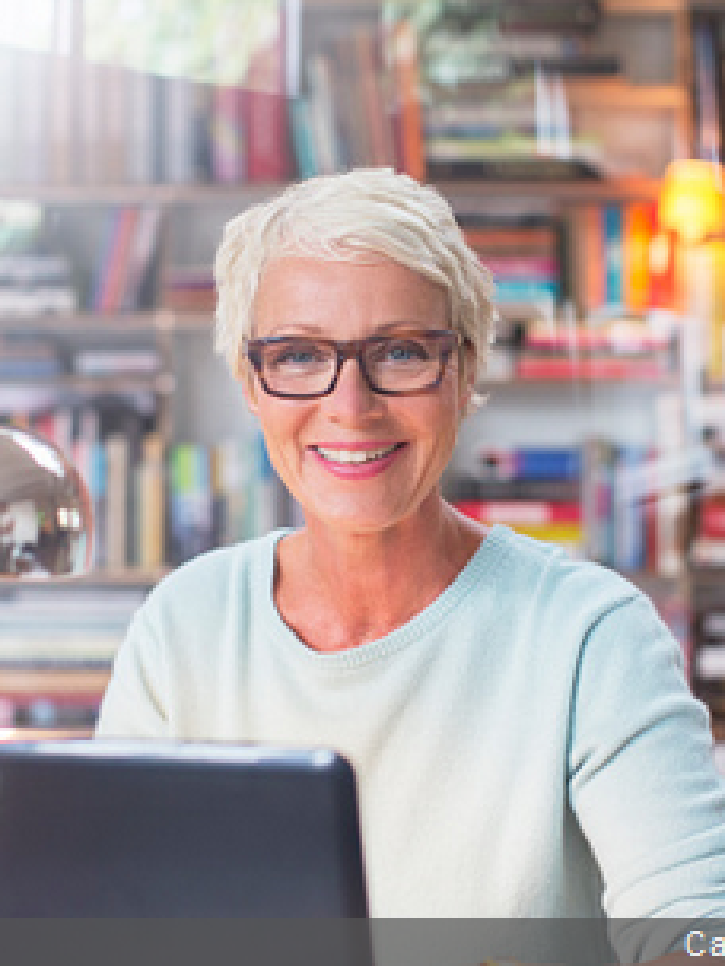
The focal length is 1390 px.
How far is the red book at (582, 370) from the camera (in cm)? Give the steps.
Endpoints: (515, 368), (665, 368)
Actual span ≈ 24.7 cm
Span in pixels = 665 - 515 = 150 px
Distance from the camera = focal length × actual span / span in pixels = 1390 × 24.7 / 150 = 228.9 cm
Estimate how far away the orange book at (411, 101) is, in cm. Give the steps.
Endpoints: (402, 22), (412, 178)
Actual span ≈ 25.5 cm
Span in pixels = √((412 - 402)² + (178 - 22)²) = 156 px
Distance from the camera = focal length × actual span / span in pixels = 1390 × 25.5 / 156 = 227.2 cm
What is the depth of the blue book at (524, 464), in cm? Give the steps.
Endpoints: (480, 464), (581, 462)
Actual span ≈ 16.7 cm
Span in pixels = √((581 - 480)² + (464 - 462)²) = 101 px
Distance from the camera = focal length × actual span / span in pixels = 1390 × 16.7 / 101 = 229.8 cm
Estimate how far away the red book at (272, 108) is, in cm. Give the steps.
Endpoints: (282, 12), (284, 181)
Actual span ≈ 27.7 cm
Span in pixels = √((284 - 282)² + (181 - 12)²) = 169 px
Distance from the camera = focal length × actual span / span in pixels = 1390 × 27.7 / 169 = 227.8 cm
